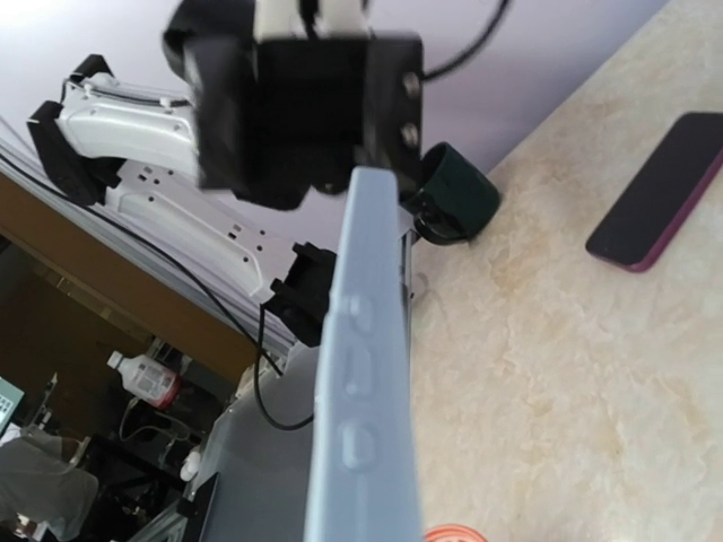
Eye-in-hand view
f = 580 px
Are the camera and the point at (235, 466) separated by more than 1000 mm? no
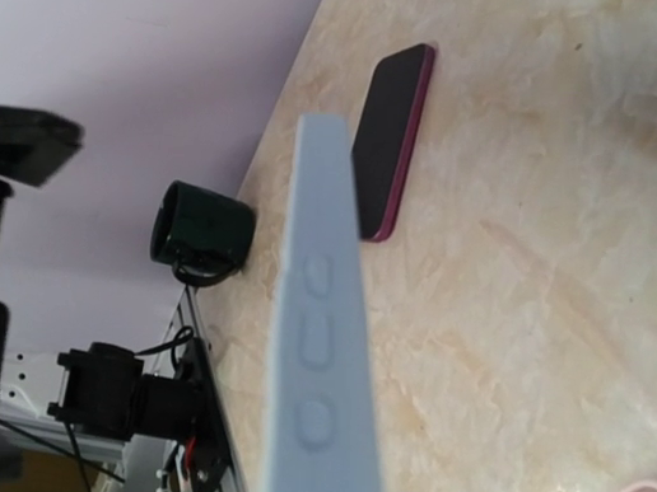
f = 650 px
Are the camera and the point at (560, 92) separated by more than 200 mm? yes
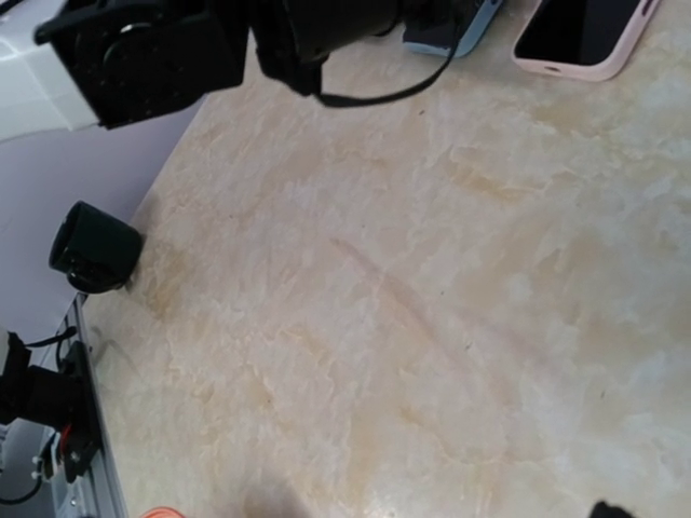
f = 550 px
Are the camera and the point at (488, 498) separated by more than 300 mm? no
